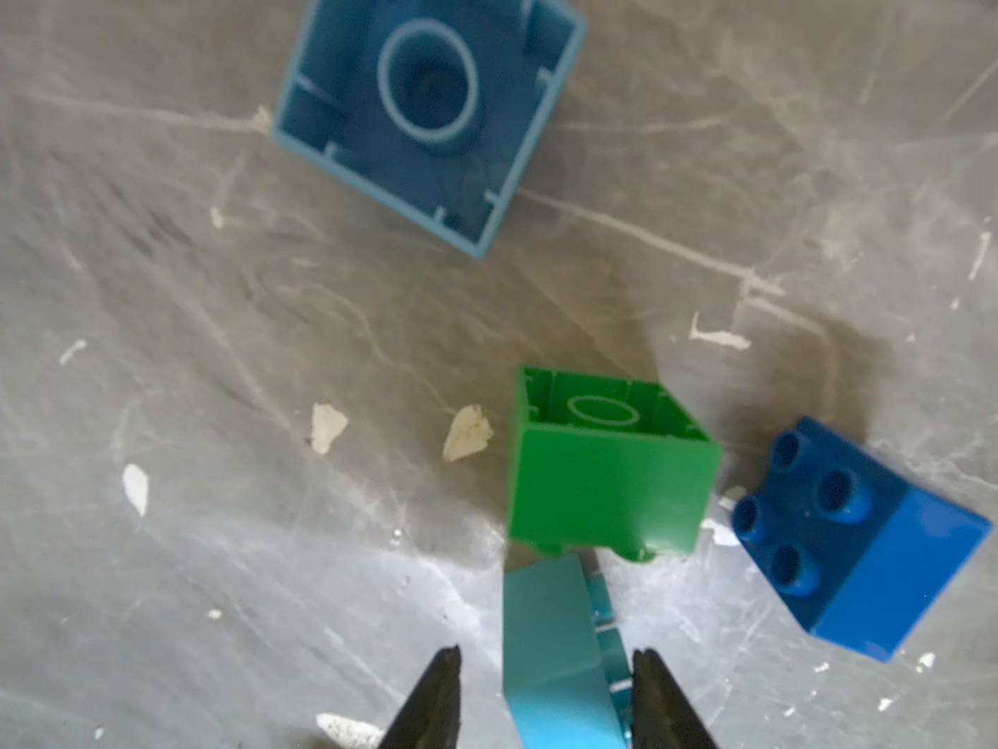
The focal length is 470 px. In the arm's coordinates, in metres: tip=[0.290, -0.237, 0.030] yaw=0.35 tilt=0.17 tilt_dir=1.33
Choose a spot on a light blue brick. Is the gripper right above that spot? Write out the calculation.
Light blue brick: at (562, 688)
Where the gripper would land: (539, 676)
Error right in the picture ≈ 0.004 m
Error up in the picture ≈ 0.005 m (as if seen from straight overhead; perspective puts the point's pixel below the landing spot)
Picture right, in the arm's axes = (cos(yaw), sin(yaw)) = (cos(0.35), sin(0.35)) = (0.939, 0.343)
Picture up, in the arm's axes = (-sin(yaw), cos(yaw)) = (-0.343, 0.939)
Move = error right * picture right + error up * picture up = 0.004 * (0.939, 0.343) + 0.005 * (-0.343, 0.939) = (0.002, 0.006) m
Target = tip + move = (0.290, -0.237) + (0.002, 0.006) = (0.292, -0.231) m
Distance to move = sqrt(0.002^2 + 0.006^2) = 0.006 m
Lined up (within 0.02 m)? 0.006 < 0.02, so yes
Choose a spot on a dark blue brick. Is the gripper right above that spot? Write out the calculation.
Dark blue brick: at (854, 533)
Where the gripper would land: (539, 676)
Error right in the picture ≈ 0.056 m
Error up in the picture ≈ 0.031 m
Picture right, in the arm's axes = (cos(yaw), sin(yaw)) = (cos(0.35), sin(0.35)) = (0.939, 0.343)
Picture up, in the arm's axes = (-sin(yaw), cos(yaw)) = (-0.343, 0.939)
Move = error right * picture right + error up * picture up = 0.056 * (0.939, 0.343) + 0.031 * (-0.343, 0.939) = (0.042, 0.048) m
Target = tip + move = (0.290, -0.237) + (0.042, 0.048) = (0.332, -0.189) m
Distance to move = sqrt(0.042^2 + 0.048^2) = 0.064 m
Lined up (within 0.02 m)? 0.064 >= 0.02, so no
